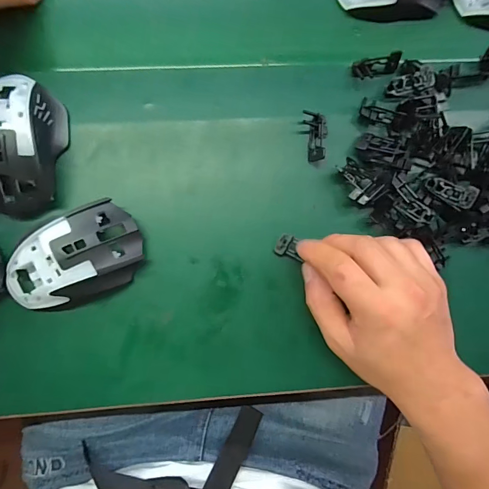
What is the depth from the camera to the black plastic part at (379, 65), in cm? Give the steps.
Edge pixels: (351, 72), (400, 59)
Actual span across the line of sight ≈ 4.7 cm
Span in pixels = √((400 − 351)² + (72 − 59)²) = 51 px
Focal length ≈ 350 px
Depth = focal length × actual span / span in pixels = 350 × 4.7 / 51 = 32.3 cm
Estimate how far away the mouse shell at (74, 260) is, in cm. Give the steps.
Edge pixels: (5, 280), (141, 232)
Actual span across the line of sight ≈ 12.1 cm
Span in pixels = √((141 − 5)² + (280 − 232)²) = 144 px
Depth = focal length × actual span / span in pixels = 350 × 12.1 / 144 = 29.4 cm
